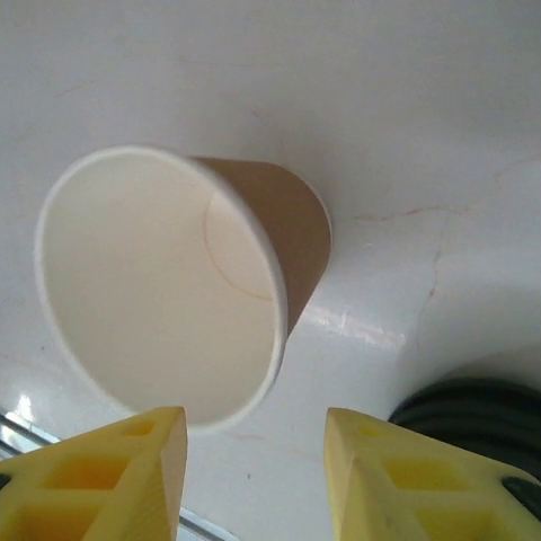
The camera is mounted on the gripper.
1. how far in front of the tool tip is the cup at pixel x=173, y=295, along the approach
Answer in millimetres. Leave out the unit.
92
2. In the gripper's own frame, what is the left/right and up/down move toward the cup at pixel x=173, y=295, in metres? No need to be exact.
left 0.03, then down 0.02
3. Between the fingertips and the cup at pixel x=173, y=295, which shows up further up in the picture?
the cup at pixel x=173, y=295
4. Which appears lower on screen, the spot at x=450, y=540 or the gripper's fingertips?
the spot at x=450, y=540
